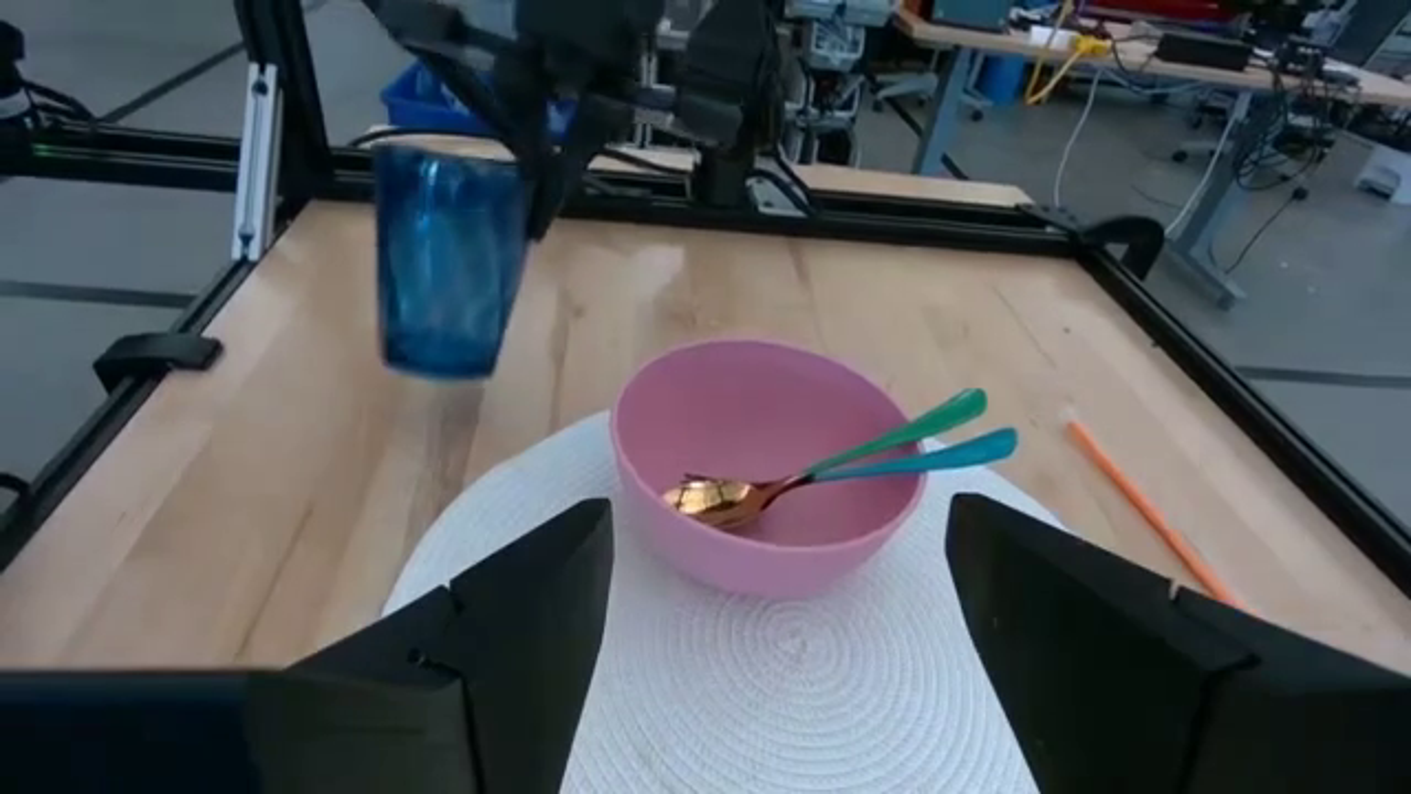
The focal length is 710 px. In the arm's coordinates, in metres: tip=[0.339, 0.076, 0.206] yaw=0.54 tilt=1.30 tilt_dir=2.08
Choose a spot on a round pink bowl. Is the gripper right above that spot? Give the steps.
Round pink bowl: pixel (737, 409)
Spot straight below the gripper: below the image
Gap right in the image: about 0.020 m
Gap up in the image: about 0.245 m
Image right, in the arm's axes = (cos(yaw), sin(yaw)) = (cos(0.54), sin(0.54)) = (0.858, 0.514)
Image up, in the arm's axes = (-sin(yaw), cos(yaw)) = (-0.514, 0.858)
Move = gap right * image right + gap up * image up = 0.020 * (0.858, 0.514) + 0.245 * (-0.514, 0.858) = (-0.109, 0.220) m
Goal = tip + move = (0.339, 0.076) + (-0.109, 0.220) = (0.230, 0.296) m
Length of the move = sqrt((-0.109)^2 + 0.220^2) = 0.246 m
Lined up (within 0.02 m)? 0.246 >= 0.02, so no
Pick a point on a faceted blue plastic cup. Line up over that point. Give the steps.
Faceted blue plastic cup: pixel (453, 199)
Spot straight below the gripper: below the image
Gap right in the image: about -0.133 m
Gap up in the image: about 0.265 m
Image right, in the arm's axes = (cos(yaw), sin(yaw)) = (cos(0.54), sin(0.54)) = (0.858, 0.514)
Image up, in the arm's axes = (-sin(yaw), cos(yaw)) = (-0.514, 0.858)
Move = gap right * image right + gap up * image up = -0.133 * (0.858, 0.514) + 0.265 * (-0.514, 0.858) = (-0.250, 0.159) m
Goal = tip + move = (0.339, 0.076) + (-0.250, 0.159) = (0.089, 0.235) m
Length of the move = sqrt((-0.250)^2 + 0.159^2) = 0.296 m
Lined up to begin with (within 0.02 m)? 0.296 >= 0.02, so no
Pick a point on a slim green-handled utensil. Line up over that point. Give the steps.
Slim green-handled utensil: pixel (962, 409)
Spot straight below the gripper: below the image
Gap right in the image: about 0.120 m
Gap up in the image: about 0.192 m
Image right, in the arm's axes = (cos(yaw), sin(yaw)) = (cos(0.54), sin(0.54)) = (0.858, 0.514)
Image up, in the arm's axes = (-sin(yaw), cos(yaw)) = (-0.514, 0.858)
Move = gap right * image right + gap up * image up = 0.120 * (0.858, 0.514) + 0.192 * (-0.514, 0.858) = (0.004, 0.226) m
Goal = tip + move = (0.339, 0.076) + (0.004, 0.226) = (0.343, 0.302) m
Length of the move = sqrt(0.004^2 + 0.226^2) = 0.226 m
Lined up to begin with (within 0.02 m)? 0.226 >= 0.02, so no
